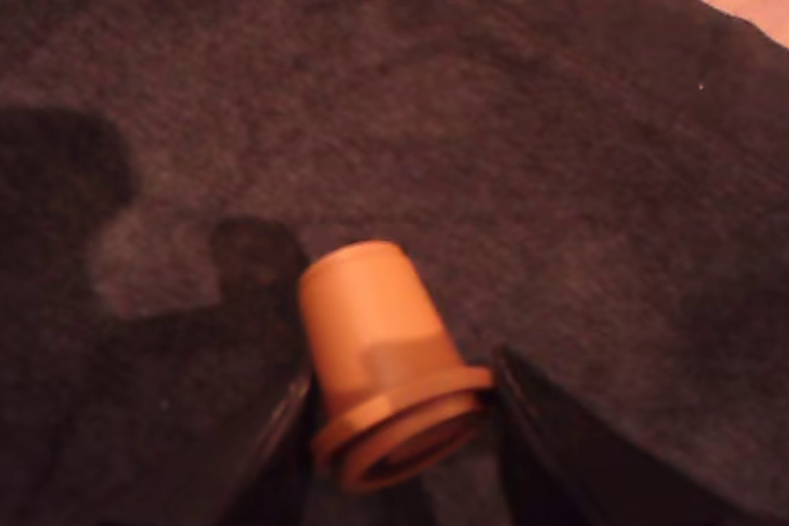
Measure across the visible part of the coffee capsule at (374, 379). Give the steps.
Real size: about 3.8 cm
Edge pixels: (301, 278), (434, 462)
Apparent size = sqrt((434 - 301)^2 + (462 - 278)^2) = 227 px
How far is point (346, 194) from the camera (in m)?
0.20
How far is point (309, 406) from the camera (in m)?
0.12
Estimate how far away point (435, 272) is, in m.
0.20
